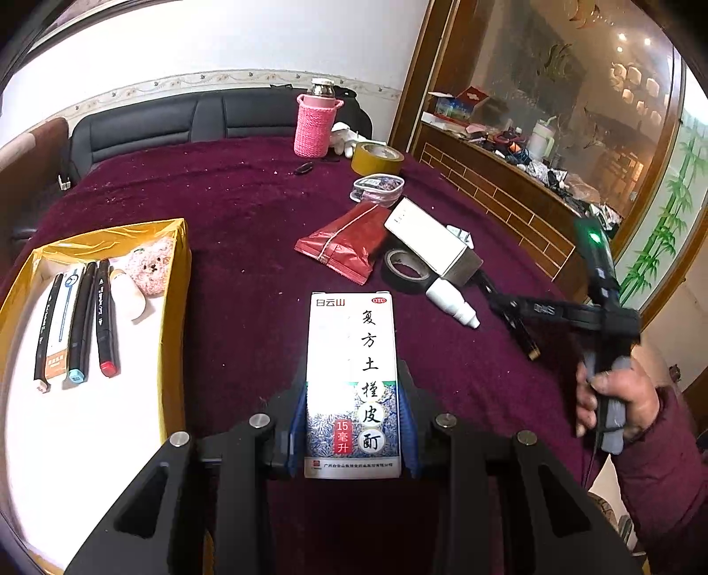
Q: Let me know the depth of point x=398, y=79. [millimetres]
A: About 1464 mm
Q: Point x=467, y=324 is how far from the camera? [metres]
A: About 0.265 m
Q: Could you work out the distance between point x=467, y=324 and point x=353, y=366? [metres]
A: About 0.208 m
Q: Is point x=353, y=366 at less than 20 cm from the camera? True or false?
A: True
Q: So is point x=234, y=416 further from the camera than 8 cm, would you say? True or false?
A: True
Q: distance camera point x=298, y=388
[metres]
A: About 0.091 m
